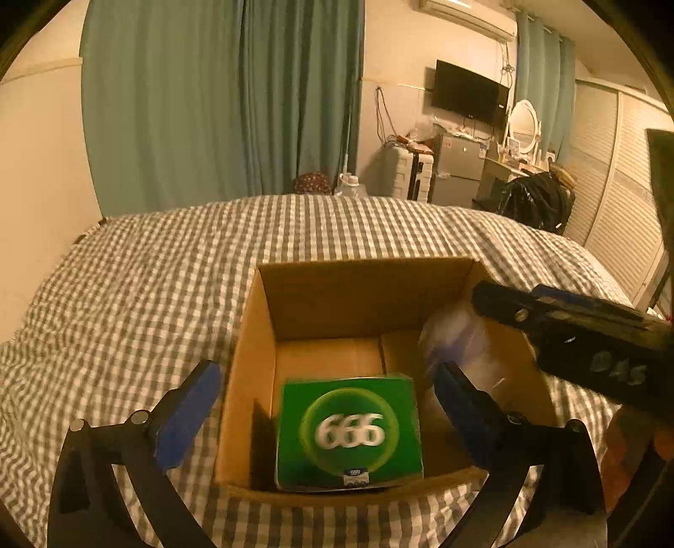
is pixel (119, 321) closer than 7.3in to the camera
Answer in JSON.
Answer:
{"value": false}
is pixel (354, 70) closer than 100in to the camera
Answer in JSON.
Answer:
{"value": true}
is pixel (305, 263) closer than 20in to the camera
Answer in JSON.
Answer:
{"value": true}
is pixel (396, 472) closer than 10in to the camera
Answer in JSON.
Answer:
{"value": true}
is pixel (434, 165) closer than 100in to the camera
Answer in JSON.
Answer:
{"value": true}
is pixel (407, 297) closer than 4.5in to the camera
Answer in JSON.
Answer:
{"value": false}
